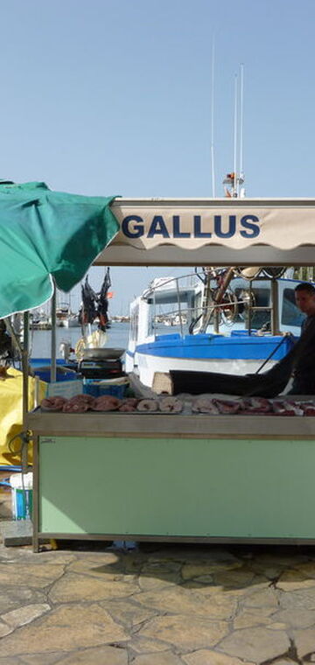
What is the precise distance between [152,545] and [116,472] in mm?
790

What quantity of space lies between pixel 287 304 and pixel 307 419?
8.76 m

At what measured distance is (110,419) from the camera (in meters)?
4.90

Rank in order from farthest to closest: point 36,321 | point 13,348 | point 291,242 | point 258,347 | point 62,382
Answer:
point 36,321 → point 258,347 → point 13,348 → point 62,382 → point 291,242

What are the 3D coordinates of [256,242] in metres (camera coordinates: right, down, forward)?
(0.70, -0.63, 4.55)

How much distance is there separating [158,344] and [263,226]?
9.69 m

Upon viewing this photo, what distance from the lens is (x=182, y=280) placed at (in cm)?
1728

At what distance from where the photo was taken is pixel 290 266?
20.7 ft

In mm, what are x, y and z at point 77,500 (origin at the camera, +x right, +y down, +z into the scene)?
(-621, 1306, 5020)

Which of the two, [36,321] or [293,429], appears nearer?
[293,429]

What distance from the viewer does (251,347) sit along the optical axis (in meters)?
12.1

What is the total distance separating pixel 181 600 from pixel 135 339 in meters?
16.0

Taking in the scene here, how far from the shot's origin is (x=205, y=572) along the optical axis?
4715 millimetres

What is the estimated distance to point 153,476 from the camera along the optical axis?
4.96 meters

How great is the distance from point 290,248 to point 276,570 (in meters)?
2.36

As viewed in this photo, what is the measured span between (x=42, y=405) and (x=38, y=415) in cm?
15

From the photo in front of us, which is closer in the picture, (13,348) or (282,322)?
(13,348)

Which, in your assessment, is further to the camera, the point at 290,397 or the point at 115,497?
the point at 290,397

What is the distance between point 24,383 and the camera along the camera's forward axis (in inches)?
208

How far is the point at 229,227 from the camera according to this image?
15.0 ft

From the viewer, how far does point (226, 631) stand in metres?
3.84

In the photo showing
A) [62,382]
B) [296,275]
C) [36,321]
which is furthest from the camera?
[296,275]

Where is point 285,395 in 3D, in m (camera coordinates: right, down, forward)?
(1.25, 0.62, 6.31)
